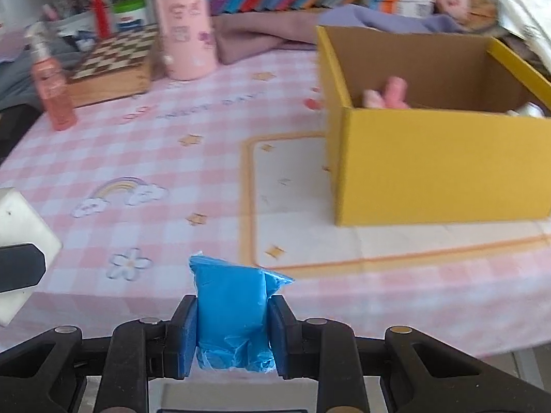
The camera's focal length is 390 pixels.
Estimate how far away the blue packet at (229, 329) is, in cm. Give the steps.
Real size ≈ 3.8 cm
Opposite edges: (222, 369), (241, 265)
Apparent size = √((241 - 222)² + (369 - 265)²) = 106 px
Distance from the camera = focal length · real size / apparent size = 390 · 3.8 / 106 = 14.0 cm
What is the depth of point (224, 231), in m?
0.347
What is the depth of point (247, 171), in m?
0.408
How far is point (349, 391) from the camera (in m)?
0.063
